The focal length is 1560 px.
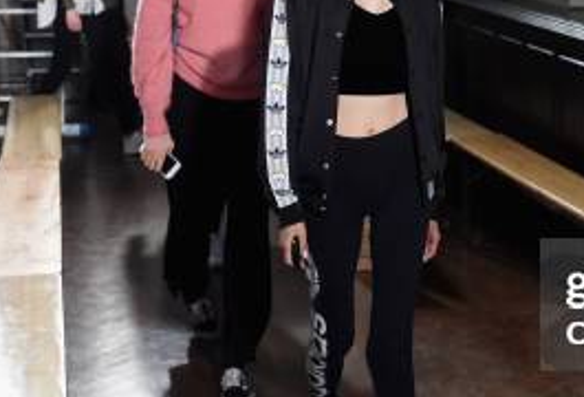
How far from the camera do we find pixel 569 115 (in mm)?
6131

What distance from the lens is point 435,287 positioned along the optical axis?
19.0ft

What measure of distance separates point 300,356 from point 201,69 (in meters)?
1.08

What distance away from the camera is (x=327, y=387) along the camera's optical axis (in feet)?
12.2

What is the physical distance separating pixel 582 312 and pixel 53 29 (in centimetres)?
415

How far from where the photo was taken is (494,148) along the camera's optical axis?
626cm

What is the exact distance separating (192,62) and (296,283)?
1.58 meters

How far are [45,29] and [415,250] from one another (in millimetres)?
6029

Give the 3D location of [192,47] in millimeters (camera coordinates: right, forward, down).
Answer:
(-279, 4440, -427)

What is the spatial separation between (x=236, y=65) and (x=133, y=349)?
1134 millimetres

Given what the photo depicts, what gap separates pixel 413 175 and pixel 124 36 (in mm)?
6261

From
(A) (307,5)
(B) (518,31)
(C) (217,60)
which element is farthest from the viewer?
(B) (518,31)

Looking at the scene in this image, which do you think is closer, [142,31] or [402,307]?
[402,307]

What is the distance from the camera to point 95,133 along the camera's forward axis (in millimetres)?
9319

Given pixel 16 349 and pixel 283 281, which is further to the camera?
pixel 283 281

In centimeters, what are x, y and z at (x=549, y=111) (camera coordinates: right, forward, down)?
(106, 637, -36)

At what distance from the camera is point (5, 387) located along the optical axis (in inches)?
131

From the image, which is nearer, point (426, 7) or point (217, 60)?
point (426, 7)

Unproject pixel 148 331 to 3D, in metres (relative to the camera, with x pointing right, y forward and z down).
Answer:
(-0.47, 5.26, 0.44)

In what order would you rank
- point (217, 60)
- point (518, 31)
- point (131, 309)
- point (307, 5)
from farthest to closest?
point (518, 31) → point (131, 309) → point (217, 60) → point (307, 5)

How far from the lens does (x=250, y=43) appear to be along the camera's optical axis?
4.41 metres

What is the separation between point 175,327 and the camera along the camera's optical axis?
531 centimetres

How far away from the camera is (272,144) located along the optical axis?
3.27 m
